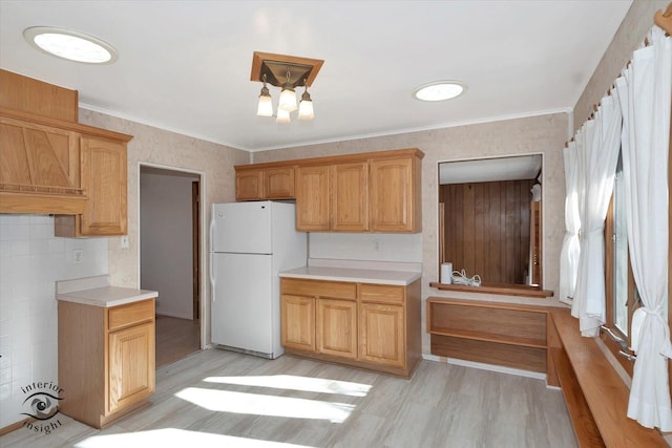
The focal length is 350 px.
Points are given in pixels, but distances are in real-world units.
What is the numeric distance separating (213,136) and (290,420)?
3137 mm

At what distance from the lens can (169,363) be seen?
3689mm

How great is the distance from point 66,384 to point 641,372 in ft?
11.7

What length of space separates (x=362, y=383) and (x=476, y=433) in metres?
1.08

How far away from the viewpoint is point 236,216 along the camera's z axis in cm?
397

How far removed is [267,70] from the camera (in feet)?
7.44

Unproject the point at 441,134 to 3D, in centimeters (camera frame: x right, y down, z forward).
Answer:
(111, -94, 369)

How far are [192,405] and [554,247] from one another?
11.4ft

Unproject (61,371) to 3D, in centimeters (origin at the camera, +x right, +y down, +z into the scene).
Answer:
(-216, 116, 275)

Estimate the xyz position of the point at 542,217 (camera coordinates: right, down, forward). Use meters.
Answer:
(1.95, -0.06, 3.29)

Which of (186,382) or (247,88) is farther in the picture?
(186,382)

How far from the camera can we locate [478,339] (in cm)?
338

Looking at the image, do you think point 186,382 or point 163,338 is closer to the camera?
point 186,382

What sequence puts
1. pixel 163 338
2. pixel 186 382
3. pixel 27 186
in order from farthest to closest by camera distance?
pixel 163 338, pixel 186 382, pixel 27 186

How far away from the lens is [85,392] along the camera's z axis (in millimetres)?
2586

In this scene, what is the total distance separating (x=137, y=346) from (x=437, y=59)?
299cm

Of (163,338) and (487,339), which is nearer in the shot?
(487,339)

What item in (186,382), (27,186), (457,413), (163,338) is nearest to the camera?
(27,186)

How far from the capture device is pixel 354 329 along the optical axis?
3.49m

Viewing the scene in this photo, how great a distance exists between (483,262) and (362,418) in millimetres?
1985

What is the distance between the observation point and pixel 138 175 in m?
3.41

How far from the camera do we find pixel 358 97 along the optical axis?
2.84 m

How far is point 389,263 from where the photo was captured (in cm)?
389
